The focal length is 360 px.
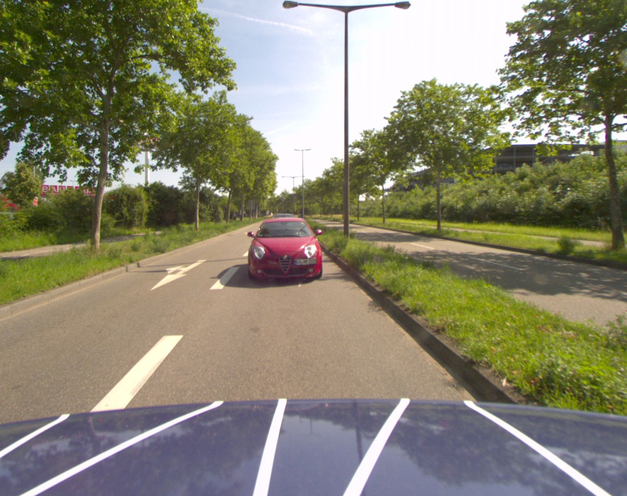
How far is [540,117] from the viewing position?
52.7ft

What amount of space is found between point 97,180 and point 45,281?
26.0 feet

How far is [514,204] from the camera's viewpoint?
3772cm

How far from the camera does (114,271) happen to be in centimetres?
948

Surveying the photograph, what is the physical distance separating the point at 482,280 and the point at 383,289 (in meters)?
4.01

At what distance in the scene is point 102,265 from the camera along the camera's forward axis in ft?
31.1

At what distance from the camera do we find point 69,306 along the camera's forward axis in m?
6.71

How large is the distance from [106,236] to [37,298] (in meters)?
20.2

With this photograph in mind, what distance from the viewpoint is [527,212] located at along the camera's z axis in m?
34.6

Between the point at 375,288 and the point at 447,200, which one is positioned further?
the point at 447,200

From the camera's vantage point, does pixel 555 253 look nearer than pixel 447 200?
Yes

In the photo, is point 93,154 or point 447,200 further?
point 447,200

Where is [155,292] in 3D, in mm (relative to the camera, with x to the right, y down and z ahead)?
(-3517, 953, 7816)

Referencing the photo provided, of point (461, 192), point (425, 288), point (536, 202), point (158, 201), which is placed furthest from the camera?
point (461, 192)

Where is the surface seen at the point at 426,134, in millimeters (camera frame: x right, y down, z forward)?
(8364, -8637, 27556)

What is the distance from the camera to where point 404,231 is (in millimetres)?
29987

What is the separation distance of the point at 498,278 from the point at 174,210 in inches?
1435

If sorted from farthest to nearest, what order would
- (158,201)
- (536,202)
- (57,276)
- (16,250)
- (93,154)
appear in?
1. (158,201)
2. (536,202)
3. (16,250)
4. (93,154)
5. (57,276)

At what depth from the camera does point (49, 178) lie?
43.5 ft

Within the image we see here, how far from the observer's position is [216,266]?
11.6 metres

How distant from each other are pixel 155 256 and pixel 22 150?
232 inches

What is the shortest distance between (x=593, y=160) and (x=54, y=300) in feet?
135

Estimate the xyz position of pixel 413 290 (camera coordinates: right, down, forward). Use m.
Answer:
(1.64, 0.69, 6.33)
